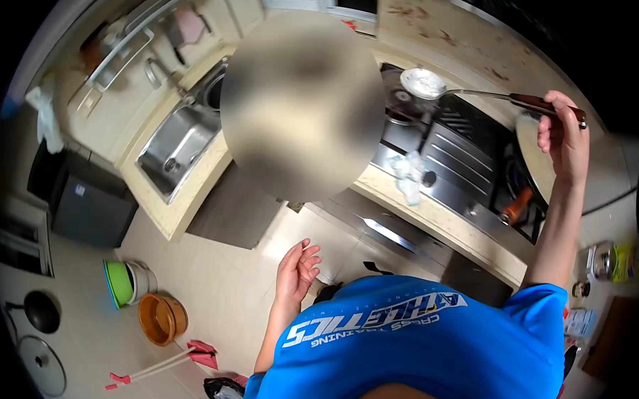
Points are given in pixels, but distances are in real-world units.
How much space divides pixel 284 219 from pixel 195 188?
2.635ft

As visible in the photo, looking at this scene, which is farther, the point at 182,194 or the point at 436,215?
the point at 182,194

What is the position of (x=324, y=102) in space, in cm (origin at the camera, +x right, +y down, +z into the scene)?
(1.4, -31.5, 65.9)

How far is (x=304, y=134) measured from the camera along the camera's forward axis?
27.39 inches

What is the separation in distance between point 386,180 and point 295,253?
304 mm

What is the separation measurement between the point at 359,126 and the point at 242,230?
0.75 meters

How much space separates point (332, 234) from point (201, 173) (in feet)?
3.11

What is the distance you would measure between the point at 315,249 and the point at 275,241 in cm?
96.1

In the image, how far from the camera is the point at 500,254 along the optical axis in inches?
17.89

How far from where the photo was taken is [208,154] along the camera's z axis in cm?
64.3

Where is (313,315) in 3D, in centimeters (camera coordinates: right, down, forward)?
(-0.8, 15.4, 26.1)

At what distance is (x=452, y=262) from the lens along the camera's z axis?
42.91 inches

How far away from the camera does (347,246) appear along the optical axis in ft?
4.18

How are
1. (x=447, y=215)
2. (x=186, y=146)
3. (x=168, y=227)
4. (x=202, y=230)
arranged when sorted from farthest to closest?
(x=186, y=146) > (x=202, y=230) > (x=168, y=227) > (x=447, y=215)

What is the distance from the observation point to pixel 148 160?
2.491 feet

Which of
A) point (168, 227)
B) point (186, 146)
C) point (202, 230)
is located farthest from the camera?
point (186, 146)

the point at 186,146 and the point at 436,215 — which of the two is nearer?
the point at 436,215

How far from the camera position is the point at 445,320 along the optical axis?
7.37 inches

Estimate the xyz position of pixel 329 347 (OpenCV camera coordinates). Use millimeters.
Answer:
(12, 166, 206)

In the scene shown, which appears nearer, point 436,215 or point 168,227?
point 436,215

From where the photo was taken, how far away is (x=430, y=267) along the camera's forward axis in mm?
1206

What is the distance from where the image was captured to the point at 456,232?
49.3 centimetres

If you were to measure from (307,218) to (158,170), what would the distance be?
95.4 centimetres
